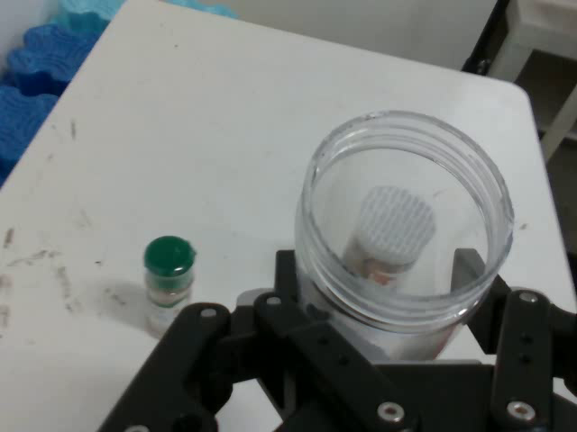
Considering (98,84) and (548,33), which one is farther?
(548,33)

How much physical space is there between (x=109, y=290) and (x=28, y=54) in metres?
0.416

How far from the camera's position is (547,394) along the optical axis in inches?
4.02

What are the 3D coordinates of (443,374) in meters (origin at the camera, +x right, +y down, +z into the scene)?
(0.033, 0.034, 0.116)

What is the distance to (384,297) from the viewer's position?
0.150 m

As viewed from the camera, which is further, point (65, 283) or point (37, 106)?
point (37, 106)

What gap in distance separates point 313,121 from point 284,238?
0.187 m

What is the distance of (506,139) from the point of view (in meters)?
0.714

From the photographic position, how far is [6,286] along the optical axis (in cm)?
47.2

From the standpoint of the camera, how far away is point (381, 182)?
19.3 cm

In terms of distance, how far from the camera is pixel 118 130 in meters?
0.608

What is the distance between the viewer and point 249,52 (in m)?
0.738

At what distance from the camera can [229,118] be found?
65.0 cm

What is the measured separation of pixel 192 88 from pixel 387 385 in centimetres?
61.7

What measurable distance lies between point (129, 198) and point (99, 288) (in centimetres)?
10.6

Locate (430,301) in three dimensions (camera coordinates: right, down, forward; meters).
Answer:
(0.039, 0.024, 0.151)

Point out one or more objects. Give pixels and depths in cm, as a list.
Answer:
- green-capped bottle [169,281]: 39.8 cm

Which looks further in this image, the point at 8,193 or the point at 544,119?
the point at 544,119
